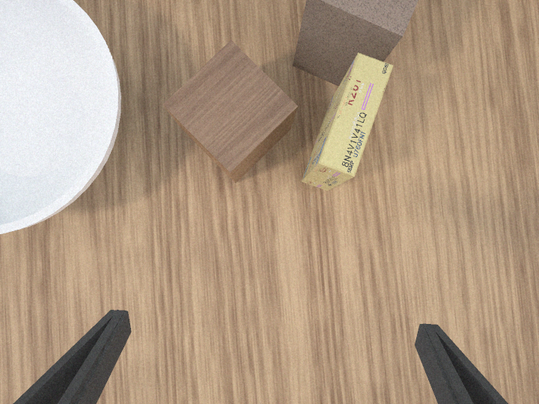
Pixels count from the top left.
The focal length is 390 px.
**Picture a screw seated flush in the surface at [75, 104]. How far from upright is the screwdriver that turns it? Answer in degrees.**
Approx. 0°

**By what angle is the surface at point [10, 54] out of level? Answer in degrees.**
Approx. 39°

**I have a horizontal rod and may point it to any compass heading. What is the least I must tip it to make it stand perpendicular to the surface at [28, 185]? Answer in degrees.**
Approx. 52°

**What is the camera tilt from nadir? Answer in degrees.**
Approx. 4°

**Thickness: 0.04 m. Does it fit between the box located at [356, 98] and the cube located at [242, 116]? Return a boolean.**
False

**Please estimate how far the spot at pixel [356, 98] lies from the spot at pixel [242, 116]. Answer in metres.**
Approx. 0.06 m

